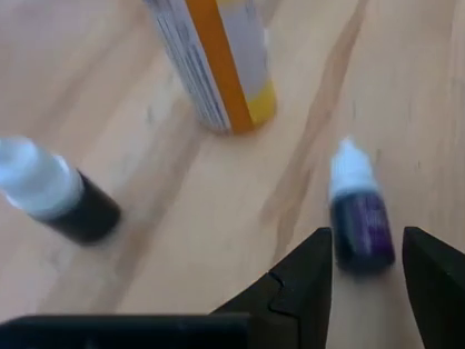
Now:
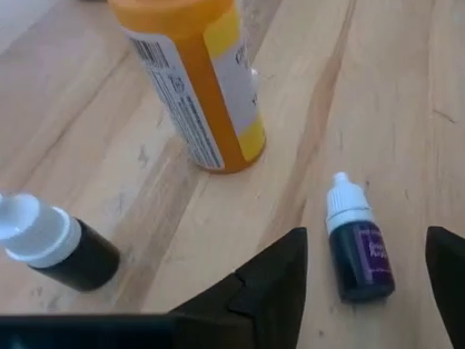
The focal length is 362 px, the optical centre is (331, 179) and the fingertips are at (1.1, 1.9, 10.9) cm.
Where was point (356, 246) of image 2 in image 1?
[357, 218]
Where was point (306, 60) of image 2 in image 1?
[323, 27]
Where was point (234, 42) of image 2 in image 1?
out of view
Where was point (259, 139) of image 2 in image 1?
[269, 103]
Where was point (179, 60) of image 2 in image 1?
[184, 5]
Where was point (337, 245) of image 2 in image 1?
[339, 214]
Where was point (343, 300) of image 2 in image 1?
[345, 271]
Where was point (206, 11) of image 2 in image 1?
out of view
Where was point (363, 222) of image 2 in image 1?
[367, 194]
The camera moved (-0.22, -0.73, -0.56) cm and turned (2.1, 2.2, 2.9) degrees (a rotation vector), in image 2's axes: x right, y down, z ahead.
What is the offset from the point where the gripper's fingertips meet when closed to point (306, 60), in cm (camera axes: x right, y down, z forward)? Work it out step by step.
In image 1: (323, 27)
Lens distortion: small
With the camera's turn undone = (323, 27) rotated by (-2.1, -2.2, -2.9) degrees = (302, 43)
Shift in y = 43 - 60 = -17 px
Pixels from centre = 43 - 179 = -136 px
Depth = (focal length * move down - pixels from centre * move ahead) / shift = (362 * (-0.73) - (-136) * (-0.56)) / (-17) = (-264.26 - 76.16) / (-17) = -340.42 / (-17) = 20.0 cm
Right of the camera = (x - centre x) * depth / focal length = (306 - 331) * 20.0 / 362 = -1.4 cm
Down from the camera = (y - centre y) * depth / focal length = (60 - 179) * 20.0 / 362 = -6.6 cm
From the fingertips = (right, down, depth) - fingertips = (-1.4, -6.6, 20.0) - (1.1, 1.9, 10.9) = (-2.5, -8.5, 9.1) cm
Between the fingers? no
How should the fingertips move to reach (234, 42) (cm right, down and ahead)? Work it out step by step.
In image 1: out of view, so can't triangulate
Depth by eye ≈ 11.5 cm
Right of the camera = (x - centre x) * depth / focal length = (234 - 331) * 11.5 / 362 = -3.1 cm
Down from the camera = (y - centre y) * depth / focal length = (42 - 179) * 11.5 / 362 = -4.4 cm
From the fingertips = (right, down, depth) - fingertips = (-3.1, -4.4, 11.5) - (1.1, 1.9, 10.9) = (-4.2, -6.3, 0.6) cm
Between the fingers? no
